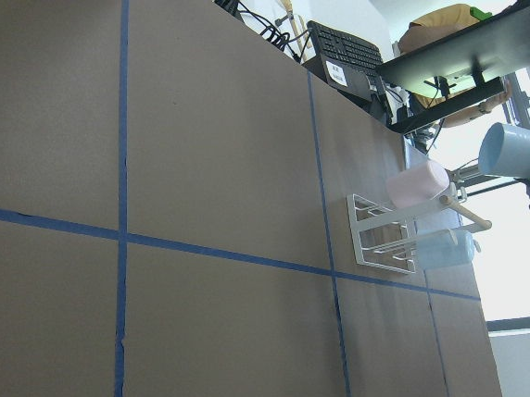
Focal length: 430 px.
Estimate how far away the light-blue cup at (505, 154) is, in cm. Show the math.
Real span ≈ 7.3 cm
Endpoints: (503, 176), (508, 124)
Span in pixels = √((508 - 503)² + (176 - 124)²) = 52 px
Distance = focal length × real span / span in pixels = 430 × 7.3 / 52 = 60.4 cm
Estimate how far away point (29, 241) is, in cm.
36.7
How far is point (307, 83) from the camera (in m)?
0.813
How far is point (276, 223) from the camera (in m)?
0.631
